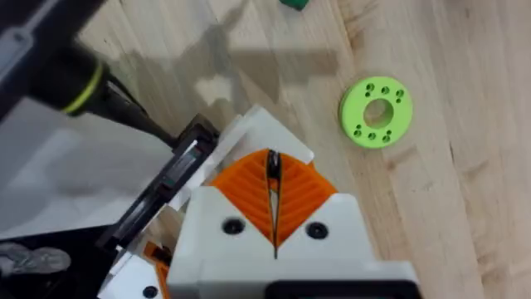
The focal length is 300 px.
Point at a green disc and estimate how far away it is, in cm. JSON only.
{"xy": [373, 131], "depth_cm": 37.4}
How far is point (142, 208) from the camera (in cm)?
19.0
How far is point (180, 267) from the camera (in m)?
0.114
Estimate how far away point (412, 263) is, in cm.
45.8
